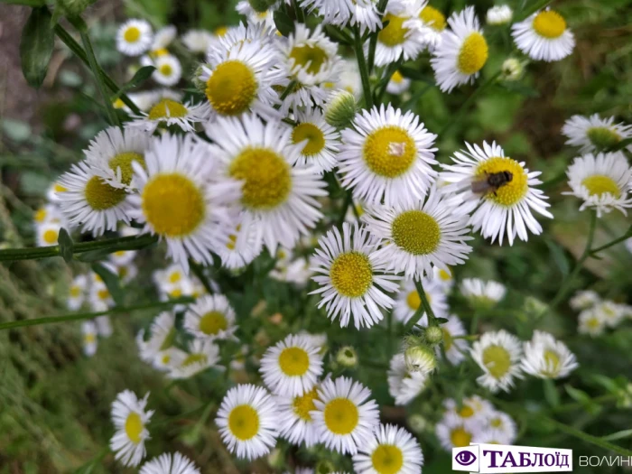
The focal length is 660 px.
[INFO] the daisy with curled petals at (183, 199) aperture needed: 15 mm
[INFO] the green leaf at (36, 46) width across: 5 mm
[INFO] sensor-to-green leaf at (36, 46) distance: 98 mm
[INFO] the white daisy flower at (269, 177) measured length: 18 mm
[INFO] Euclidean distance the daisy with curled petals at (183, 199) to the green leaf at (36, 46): 35 mm
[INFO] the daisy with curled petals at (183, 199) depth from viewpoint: 88 mm
